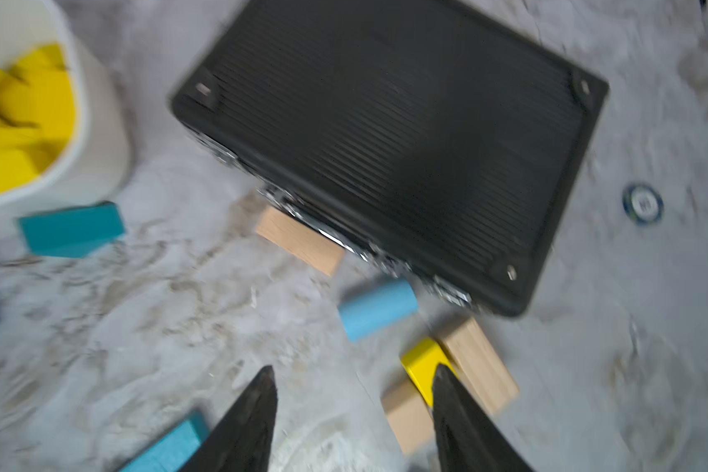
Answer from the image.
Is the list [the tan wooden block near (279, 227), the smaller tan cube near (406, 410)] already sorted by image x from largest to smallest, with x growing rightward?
No.
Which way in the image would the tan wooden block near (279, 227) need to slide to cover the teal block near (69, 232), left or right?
Left.
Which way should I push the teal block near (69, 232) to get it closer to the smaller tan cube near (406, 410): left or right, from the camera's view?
Right.
